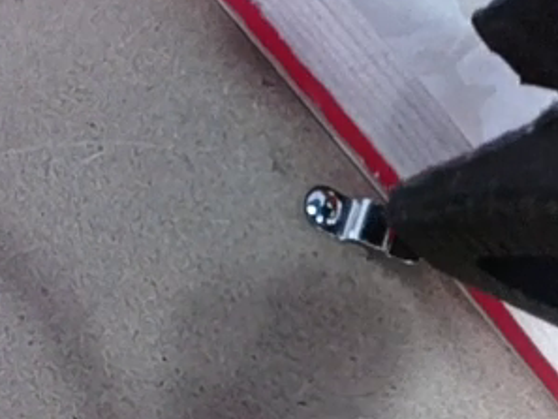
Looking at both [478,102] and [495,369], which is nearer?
[495,369]

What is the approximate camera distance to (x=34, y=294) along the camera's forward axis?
9.7cm

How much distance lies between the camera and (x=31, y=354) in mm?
96

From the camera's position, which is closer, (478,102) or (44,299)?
(44,299)

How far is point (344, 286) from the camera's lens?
0.111 metres

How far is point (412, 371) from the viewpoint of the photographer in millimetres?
111

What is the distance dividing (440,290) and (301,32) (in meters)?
0.051

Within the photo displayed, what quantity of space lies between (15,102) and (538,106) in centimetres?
11.0

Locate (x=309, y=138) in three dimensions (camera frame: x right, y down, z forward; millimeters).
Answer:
(5, -12, 114)

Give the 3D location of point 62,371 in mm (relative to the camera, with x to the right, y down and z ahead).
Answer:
(-33, 24, 96)

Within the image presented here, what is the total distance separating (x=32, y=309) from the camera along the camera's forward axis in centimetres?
9.7

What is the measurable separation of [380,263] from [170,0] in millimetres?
59

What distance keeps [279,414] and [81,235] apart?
0.138ft

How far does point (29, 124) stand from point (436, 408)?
84 mm

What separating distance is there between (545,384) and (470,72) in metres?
0.069

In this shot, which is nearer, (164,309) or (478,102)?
(164,309)

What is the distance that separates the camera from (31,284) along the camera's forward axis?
0.319 ft

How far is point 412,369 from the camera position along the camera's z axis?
0.111 meters

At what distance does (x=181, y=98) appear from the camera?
0.110 m

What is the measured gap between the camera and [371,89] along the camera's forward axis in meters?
0.112

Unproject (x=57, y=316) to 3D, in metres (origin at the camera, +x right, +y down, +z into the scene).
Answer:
(-0.034, 0.016, 0.098)
